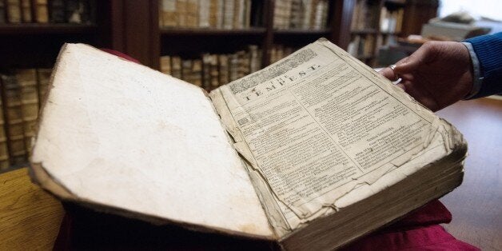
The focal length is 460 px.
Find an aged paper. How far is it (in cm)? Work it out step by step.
Pixel: (141, 147)
Opposite edges: (50, 92), (273, 233)
Span in pixels = √((273 − 50)² + (233 − 92)²) = 264 px
Real span ≈ 26.4 cm
Depth = focal length × real span ÷ span in pixels = 460 × 26.4 ÷ 264 = 46.0 cm
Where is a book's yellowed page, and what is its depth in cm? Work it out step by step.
Pixel: (326, 130)
Opposite edges: (218, 111), (460, 140)
Span in pixels = √((460 − 218)² + (140 − 111)²) = 244 px
Real span ≈ 28.4 cm
Depth = focal length × real span ÷ span in pixels = 460 × 28.4 ÷ 244 = 53.5 cm
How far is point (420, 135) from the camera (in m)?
0.498
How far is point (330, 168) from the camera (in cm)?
49.8
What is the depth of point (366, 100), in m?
0.554
